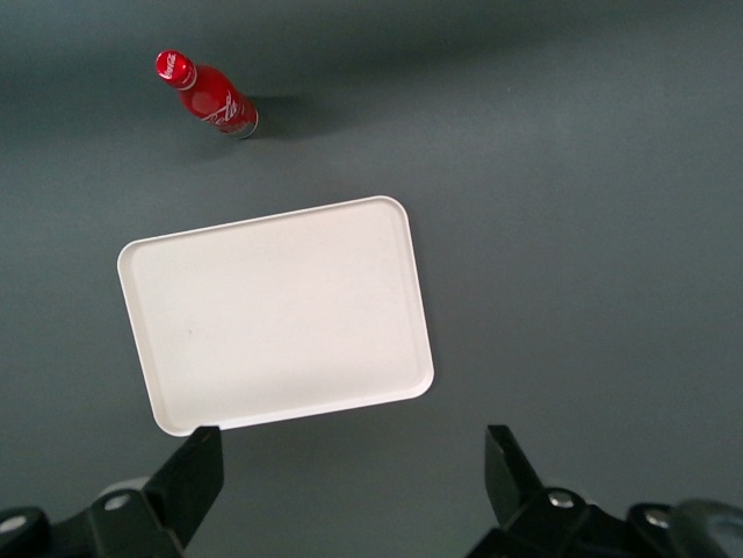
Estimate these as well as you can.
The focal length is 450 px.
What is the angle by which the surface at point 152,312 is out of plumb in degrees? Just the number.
90

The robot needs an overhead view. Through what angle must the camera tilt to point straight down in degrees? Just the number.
6

